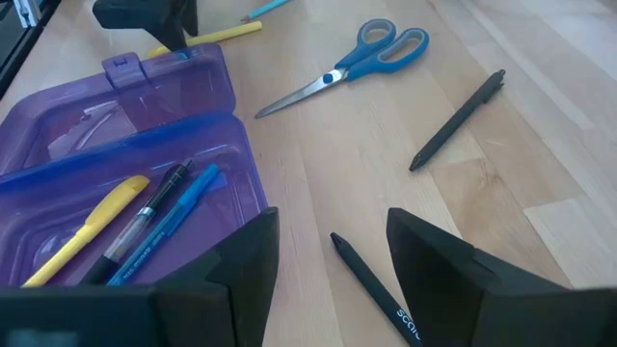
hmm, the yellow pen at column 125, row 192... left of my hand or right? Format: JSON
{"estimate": "left"}
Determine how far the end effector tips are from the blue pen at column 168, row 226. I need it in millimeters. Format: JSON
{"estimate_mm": 162}
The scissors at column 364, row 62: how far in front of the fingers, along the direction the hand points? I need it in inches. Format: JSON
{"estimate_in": 9.1}
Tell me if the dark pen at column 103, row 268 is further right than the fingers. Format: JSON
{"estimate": false}
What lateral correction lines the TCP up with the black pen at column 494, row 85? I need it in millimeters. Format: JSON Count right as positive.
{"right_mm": 154}
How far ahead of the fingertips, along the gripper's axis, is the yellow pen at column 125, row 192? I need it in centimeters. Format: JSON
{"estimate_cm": 12.3}
